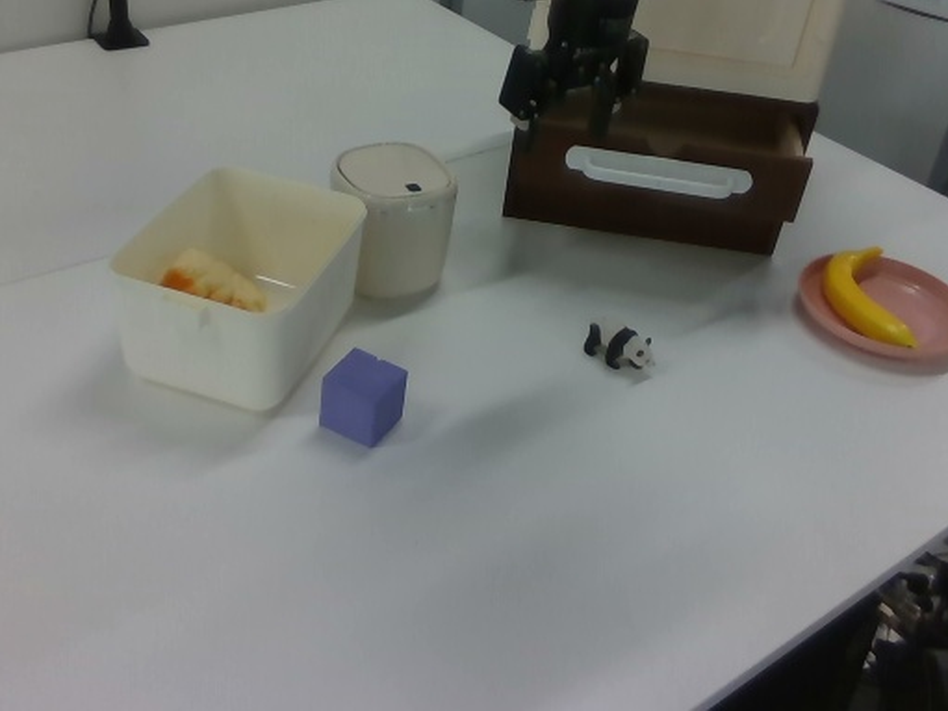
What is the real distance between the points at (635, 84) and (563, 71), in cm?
9.8
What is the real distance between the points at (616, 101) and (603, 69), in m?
0.055
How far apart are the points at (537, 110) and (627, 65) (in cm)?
11.1
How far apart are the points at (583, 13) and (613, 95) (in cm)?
11.9
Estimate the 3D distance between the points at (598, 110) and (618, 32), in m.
0.123
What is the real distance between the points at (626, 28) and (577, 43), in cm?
4.4
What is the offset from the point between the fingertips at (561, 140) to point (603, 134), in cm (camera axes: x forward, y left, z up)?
1.3, -4.3, 0.7
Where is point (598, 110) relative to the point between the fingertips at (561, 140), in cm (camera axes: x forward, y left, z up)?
1.1, -3.7, 3.0
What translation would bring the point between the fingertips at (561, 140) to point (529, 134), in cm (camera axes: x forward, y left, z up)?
-4.2, 3.4, 0.0
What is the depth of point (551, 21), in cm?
99.1
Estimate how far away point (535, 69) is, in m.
0.984
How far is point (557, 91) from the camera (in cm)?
100.8
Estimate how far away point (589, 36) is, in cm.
97.2
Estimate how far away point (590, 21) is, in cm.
96.4
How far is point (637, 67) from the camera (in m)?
1.055
